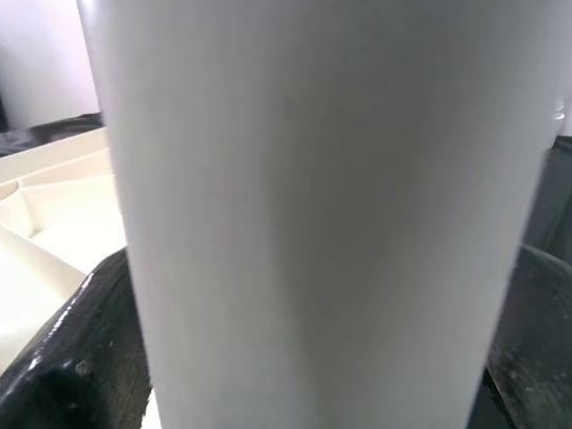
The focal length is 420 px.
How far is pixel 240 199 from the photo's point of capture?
0.055 meters

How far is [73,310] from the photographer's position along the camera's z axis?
0.064 m

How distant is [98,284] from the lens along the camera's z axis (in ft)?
0.223

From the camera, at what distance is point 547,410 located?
63mm

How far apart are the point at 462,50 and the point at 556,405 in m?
0.052

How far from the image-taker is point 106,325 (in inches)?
2.44

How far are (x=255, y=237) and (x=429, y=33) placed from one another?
33mm

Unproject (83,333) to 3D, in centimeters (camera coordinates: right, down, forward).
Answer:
(-2.9, 1.7, 6.0)

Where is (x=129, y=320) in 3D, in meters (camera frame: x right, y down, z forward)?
(-0.025, 0.017, 0.066)

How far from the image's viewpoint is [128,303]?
66mm

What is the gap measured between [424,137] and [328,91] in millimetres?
13

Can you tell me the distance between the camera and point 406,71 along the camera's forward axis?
48mm

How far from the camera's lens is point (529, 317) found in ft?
0.215

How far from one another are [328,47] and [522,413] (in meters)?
0.064

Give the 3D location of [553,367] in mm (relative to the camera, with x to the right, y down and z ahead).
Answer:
(39, 23, 62)

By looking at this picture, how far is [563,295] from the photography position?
6.3cm

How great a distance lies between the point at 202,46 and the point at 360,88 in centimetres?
2.0
